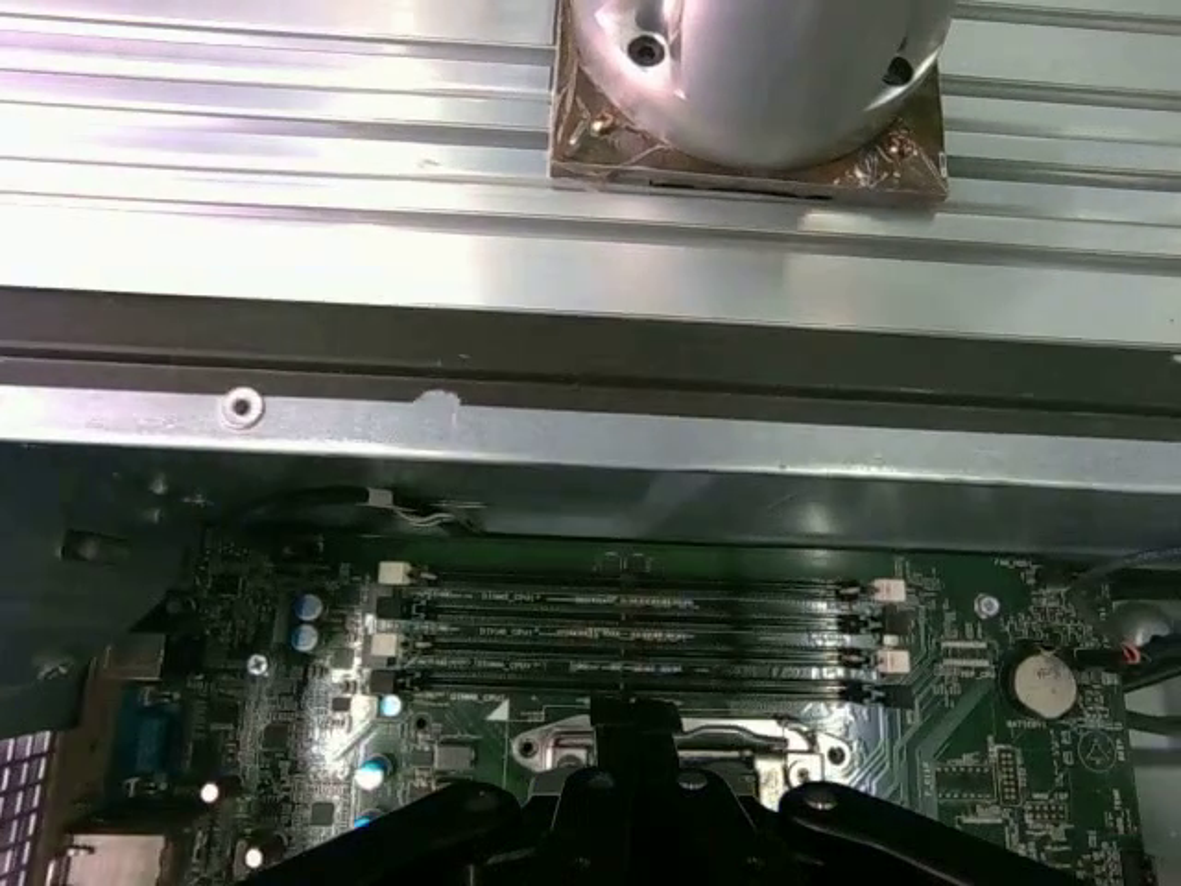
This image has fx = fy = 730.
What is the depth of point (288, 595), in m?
0.228
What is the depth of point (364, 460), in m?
0.090
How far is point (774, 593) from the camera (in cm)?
23.4
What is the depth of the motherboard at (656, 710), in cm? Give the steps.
Actual span ≈ 30.9 cm
Edges: (122, 710), (1122, 710)
Span in pixels = 1122 − 122 = 1000 px
Depth = focal length × actual span / span in pixels = 730 × 30.9 / 1000 = 22.6 cm
